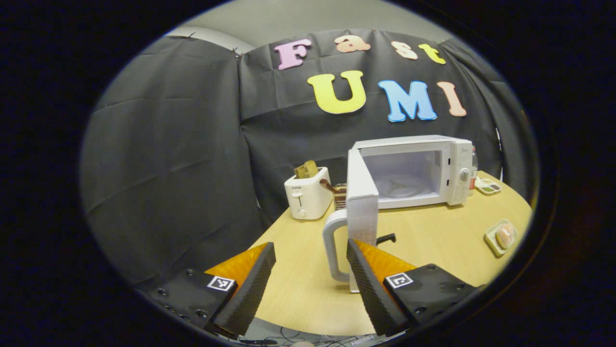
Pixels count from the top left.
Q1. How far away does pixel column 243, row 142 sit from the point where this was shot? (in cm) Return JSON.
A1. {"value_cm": 88.7}

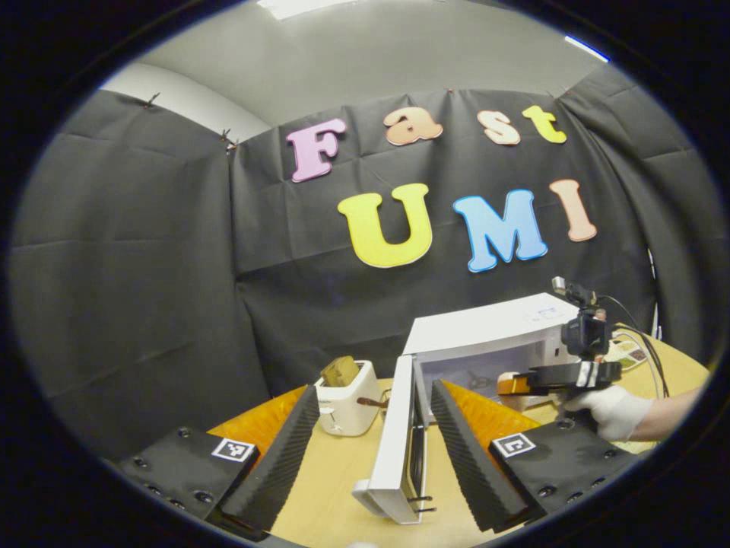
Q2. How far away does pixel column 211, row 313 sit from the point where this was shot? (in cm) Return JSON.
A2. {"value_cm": 74.1}

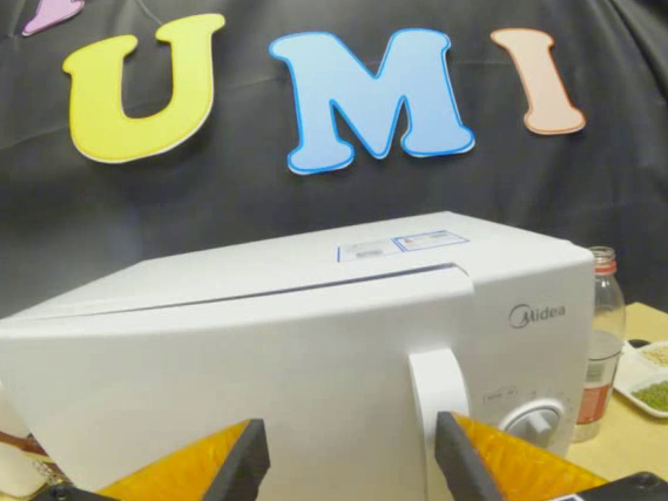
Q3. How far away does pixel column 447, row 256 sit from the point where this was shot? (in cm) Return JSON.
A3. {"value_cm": 21.3}

